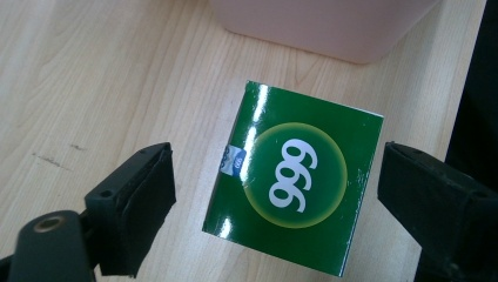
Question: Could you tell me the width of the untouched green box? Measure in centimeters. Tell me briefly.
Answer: 7cm

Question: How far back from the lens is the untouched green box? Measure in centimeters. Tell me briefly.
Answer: It's roughly 13cm from the lens.

